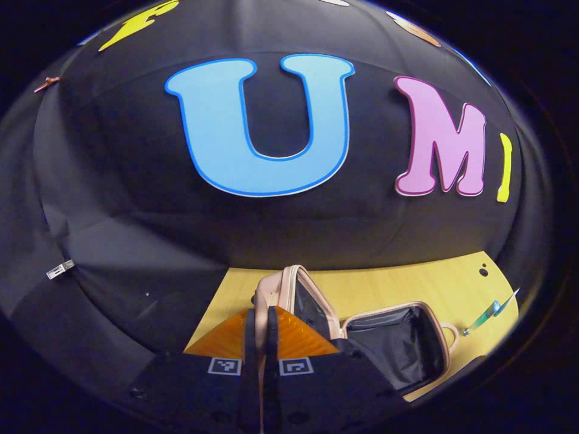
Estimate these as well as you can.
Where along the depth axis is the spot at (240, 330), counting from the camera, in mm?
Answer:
91 mm, roughly.
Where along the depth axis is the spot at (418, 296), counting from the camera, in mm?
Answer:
445 mm, roughly.
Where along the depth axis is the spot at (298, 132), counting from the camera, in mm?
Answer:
338 mm, roughly.
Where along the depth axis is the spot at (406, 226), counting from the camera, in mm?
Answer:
464 mm, roughly.
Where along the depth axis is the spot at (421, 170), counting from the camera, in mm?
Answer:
371 mm, roughly.
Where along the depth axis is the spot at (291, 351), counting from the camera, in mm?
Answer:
71 mm, roughly.
